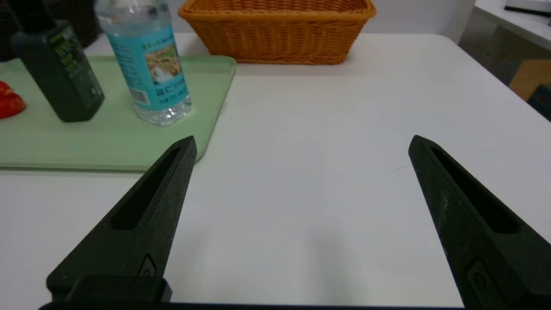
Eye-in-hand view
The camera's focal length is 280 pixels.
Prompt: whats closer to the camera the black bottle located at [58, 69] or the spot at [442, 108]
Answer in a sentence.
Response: Out of the black bottle located at [58, 69] and the spot at [442, 108], closest to the camera is the black bottle located at [58, 69].

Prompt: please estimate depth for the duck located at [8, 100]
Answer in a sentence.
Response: Seen from the camera, the duck located at [8, 100] lies at a depth of 0.343 meters.

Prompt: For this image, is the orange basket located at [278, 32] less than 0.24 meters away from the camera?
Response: no

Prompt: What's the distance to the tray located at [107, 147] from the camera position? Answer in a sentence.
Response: The tray located at [107, 147] appears at a camera distance of 0.303 meters.

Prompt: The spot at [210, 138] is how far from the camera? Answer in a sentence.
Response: The estimated depth of the spot at [210, 138] from the camera is 0.312 meters.

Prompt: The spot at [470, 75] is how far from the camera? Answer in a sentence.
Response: The spot at [470, 75] lies at roughly 0.423 meters from the camera.

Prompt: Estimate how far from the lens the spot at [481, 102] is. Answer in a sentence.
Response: The z-distance from the camera to the spot at [481, 102] is 0.367 meters.

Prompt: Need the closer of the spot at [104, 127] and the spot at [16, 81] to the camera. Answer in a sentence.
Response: Of the spot at [104, 127] and the spot at [16, 81], the lower depth value goes to the spot at [104, 127].

